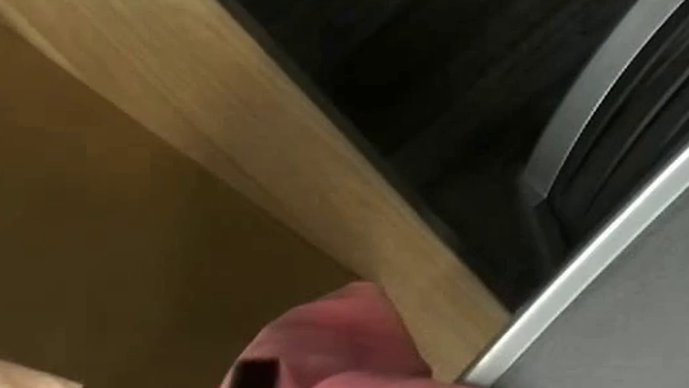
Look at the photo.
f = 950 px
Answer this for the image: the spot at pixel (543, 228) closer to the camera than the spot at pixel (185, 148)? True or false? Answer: false
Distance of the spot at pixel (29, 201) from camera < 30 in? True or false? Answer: true
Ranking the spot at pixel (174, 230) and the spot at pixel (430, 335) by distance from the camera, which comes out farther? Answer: the spot at pixel (430, 335)
